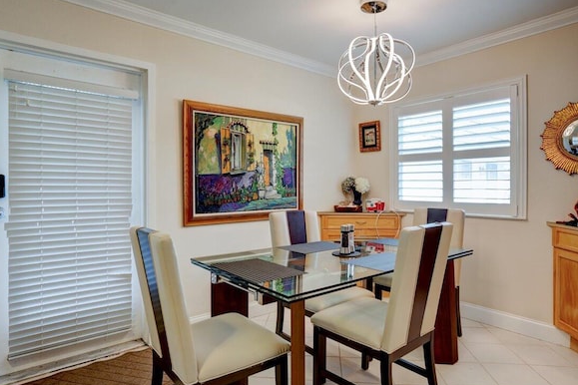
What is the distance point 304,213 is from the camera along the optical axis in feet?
9.59

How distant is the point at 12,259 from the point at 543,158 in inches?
152

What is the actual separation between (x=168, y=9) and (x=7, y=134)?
1365 mm

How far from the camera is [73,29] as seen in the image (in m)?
2.42

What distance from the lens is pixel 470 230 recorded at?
3.28m

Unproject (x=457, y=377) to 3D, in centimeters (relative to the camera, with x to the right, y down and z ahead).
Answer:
(107, 117, 227)

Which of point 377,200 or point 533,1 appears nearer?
point 533,1

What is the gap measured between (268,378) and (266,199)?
5.25ft

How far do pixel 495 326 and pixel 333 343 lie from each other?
1.46m

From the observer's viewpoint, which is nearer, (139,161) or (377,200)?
(139,161)

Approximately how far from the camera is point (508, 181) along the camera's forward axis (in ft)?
9.99

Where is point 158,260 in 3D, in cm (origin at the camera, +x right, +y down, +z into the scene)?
(-51, 27, 142)

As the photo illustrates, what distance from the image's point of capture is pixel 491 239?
3.14 m

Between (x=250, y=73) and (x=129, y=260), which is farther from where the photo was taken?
(x=250, y=73)

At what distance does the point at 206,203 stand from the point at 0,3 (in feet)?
5.96

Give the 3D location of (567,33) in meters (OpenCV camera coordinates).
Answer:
(2.11, -1.20, 2.72)

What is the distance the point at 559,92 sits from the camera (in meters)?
2.76

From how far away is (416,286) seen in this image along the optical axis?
1742 millimetres

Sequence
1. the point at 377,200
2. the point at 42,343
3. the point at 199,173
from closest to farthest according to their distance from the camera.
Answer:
the point at 42,343, the point at 199,173, the point at 377,200

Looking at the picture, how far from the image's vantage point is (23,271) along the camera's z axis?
232 centimetres

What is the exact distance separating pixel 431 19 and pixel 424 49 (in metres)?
0.66

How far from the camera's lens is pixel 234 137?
318 cm

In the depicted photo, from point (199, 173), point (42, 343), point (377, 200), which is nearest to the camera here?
point (42, 343)
